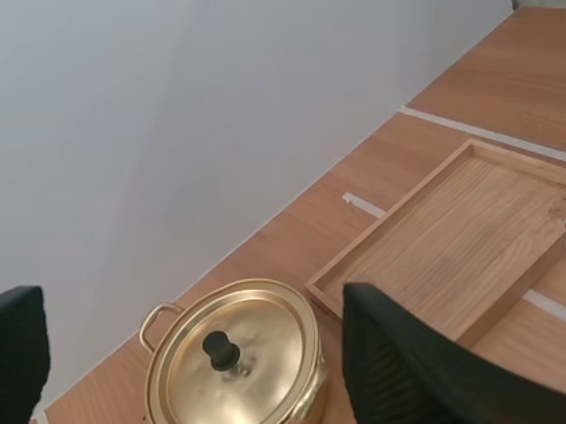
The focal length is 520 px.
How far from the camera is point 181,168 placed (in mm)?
589

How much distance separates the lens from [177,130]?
56.7 centimetres

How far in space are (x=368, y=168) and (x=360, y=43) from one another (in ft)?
0.525

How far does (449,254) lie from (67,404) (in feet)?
1.503

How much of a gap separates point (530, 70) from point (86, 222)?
585 mm

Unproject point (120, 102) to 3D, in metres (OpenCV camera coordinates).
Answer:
(-0.167, -0.112, 0.520)

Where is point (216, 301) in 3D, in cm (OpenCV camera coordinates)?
(-6.6, 8.7, 51.8)

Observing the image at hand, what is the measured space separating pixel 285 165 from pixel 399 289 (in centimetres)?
22.7

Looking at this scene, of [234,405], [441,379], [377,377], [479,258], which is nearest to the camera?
[441,379]

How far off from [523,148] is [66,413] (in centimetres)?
59.8

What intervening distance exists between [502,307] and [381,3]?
0.401 metres

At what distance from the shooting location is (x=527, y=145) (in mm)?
597

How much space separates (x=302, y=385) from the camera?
407 millimetres

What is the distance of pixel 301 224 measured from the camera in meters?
0.660

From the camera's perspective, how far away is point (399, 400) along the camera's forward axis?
8.7 centimetres

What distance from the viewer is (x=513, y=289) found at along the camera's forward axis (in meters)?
0.463

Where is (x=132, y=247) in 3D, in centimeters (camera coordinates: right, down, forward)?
(-17.3, 4.1, 59.3)

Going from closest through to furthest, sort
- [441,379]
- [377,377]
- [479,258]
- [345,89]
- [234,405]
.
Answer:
[441,379] < [377,377] < [234,405] < [479,258] < [345,89]

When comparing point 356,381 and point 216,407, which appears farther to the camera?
point 216,407

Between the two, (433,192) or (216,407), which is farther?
(433,192)

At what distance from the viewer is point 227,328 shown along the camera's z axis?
1.607 feet

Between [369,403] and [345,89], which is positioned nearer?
[369,403]

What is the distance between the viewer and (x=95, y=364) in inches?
24.64
